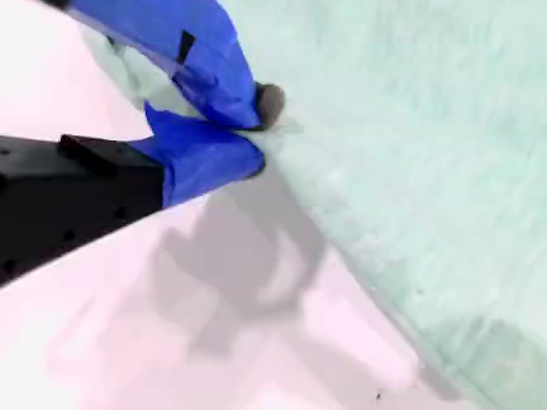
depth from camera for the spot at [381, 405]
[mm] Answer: 141 millimetres.
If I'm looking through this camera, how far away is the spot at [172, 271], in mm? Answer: 180 millimetres.
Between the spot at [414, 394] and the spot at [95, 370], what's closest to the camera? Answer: The spot at [414, 394].
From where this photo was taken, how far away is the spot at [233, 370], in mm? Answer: 163 millimetres.
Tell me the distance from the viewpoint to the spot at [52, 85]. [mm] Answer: 225 millimetres.
